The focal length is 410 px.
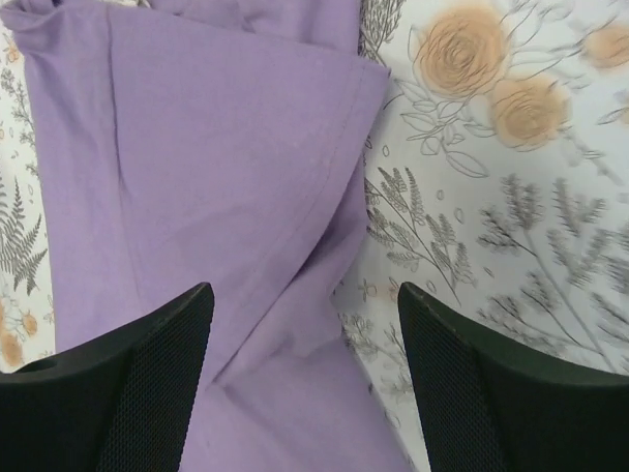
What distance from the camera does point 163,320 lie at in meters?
0.10

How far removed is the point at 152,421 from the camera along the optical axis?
0.09 m

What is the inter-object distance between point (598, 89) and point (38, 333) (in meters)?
0.41

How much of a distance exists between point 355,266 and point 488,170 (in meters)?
0.08

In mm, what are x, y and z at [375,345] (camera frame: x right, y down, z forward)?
(31, 56, 210)

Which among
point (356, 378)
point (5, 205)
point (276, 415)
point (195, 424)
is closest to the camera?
point (356, 378)

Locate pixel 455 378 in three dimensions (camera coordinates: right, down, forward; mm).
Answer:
(32, 32, 92)

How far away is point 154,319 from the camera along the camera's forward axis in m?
0.10

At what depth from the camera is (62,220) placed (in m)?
0.30

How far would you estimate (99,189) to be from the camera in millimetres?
284

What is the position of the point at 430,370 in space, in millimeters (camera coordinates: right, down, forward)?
(32, 36, 110)

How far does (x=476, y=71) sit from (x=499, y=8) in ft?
0.09

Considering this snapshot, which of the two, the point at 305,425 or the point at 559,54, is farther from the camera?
the point at 305,425

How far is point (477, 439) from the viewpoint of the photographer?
8.0 centimetres

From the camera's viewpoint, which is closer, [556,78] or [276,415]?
[556,78]

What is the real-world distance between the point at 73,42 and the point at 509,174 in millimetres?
282

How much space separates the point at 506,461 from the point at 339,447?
0.17 metres

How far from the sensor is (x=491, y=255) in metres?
0.18

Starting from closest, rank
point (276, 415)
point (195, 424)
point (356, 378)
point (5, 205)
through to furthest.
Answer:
point (356, 378) → point (276, 415) → point (195, 424) → point (5, 205)

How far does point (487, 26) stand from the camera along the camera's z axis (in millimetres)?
178

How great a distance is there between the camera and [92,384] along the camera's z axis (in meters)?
0.07

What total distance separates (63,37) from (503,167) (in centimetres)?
28.7
